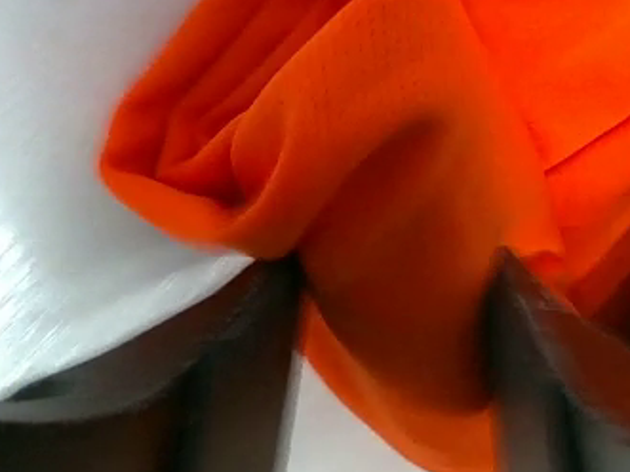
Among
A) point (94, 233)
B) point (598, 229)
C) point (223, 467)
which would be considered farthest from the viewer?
point (598, 229)

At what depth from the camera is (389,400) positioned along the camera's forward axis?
15.1 centimetres

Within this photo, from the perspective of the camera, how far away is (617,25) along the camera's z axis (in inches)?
5.97

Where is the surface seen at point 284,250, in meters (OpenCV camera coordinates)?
(-0.005, 0.002, 0.131)

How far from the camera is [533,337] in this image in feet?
0.310

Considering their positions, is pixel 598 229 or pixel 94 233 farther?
pixel 598 229

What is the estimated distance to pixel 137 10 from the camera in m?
0.131

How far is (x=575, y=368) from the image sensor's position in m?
0.084

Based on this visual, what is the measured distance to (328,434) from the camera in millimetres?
201

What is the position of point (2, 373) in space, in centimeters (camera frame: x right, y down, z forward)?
(-5.9, 2.6, 15.6)

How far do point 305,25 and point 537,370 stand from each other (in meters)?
0.074

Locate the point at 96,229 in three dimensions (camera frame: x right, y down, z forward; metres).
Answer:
(-0.041, -0.002, 0.148)

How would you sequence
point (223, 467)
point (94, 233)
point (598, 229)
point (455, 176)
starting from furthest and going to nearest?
point (598, 229)
point (94, 233)
point (455, 176)
point (223, 467)

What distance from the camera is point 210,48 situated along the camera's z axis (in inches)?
5.19

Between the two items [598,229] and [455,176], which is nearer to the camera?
[455,176]

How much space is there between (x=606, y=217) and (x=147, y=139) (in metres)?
0.106

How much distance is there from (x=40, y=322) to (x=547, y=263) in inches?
4.08

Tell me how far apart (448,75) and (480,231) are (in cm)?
3.0

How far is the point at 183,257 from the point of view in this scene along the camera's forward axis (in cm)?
15.8

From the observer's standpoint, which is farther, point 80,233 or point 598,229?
point 598,229

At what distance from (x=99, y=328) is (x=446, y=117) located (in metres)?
0.083

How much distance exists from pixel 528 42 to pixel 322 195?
0.058 metres

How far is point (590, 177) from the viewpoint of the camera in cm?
16.6
